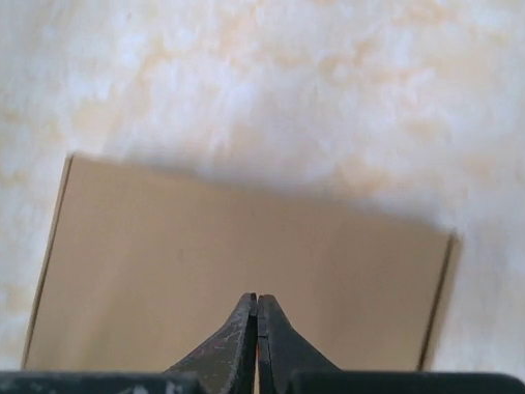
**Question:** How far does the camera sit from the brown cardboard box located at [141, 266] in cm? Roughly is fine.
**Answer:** About 24 centimetres

